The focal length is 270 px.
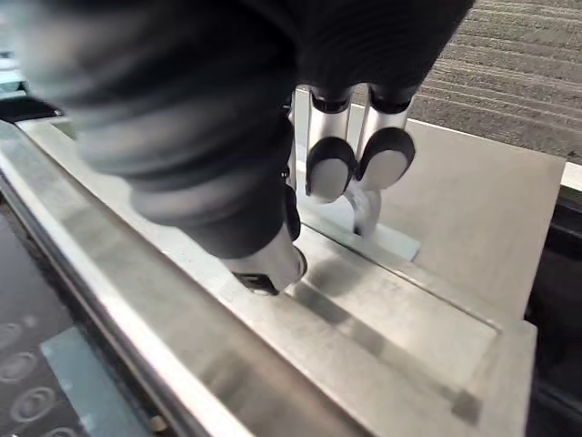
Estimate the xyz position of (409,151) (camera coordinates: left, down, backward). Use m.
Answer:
(-0.047, -0.030, -0.104)

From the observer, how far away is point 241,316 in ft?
0.317

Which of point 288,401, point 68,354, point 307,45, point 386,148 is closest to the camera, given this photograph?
point 307,45

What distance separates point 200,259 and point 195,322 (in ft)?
0.088

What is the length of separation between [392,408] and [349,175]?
0.078 metres

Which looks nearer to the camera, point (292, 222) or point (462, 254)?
point (292, 222)

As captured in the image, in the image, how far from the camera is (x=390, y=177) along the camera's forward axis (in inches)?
4.36

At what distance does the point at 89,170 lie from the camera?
16.8 cm

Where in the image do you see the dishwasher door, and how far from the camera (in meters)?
(409, 310), 0.113 meters

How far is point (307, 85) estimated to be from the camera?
0.258 feet

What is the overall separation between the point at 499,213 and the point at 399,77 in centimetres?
14.4

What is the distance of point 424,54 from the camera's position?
0.067 meters

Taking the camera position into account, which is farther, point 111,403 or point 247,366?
point 111,403

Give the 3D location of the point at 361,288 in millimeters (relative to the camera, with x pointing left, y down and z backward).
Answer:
(-34, 25, -119)

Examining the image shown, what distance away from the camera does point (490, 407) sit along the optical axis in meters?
0.086

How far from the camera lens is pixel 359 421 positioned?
0.078 metres

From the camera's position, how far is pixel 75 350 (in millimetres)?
143

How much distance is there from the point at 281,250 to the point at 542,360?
18.7cm
